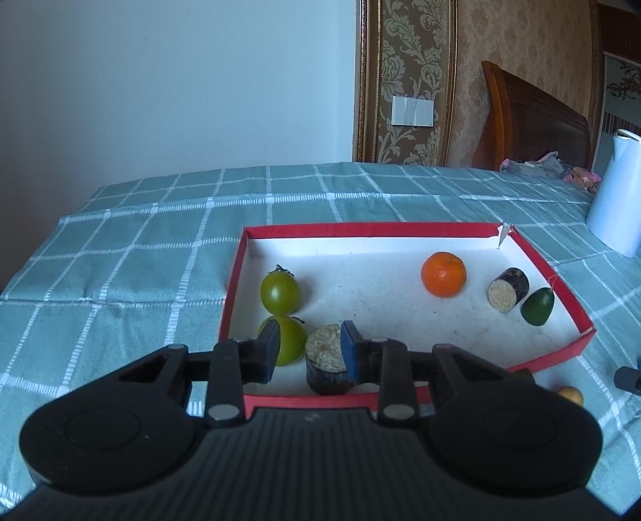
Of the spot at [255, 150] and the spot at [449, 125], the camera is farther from the spot at [449, 125].
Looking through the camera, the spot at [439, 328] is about 227 millimeters away.
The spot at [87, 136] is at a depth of 551 millimeters.
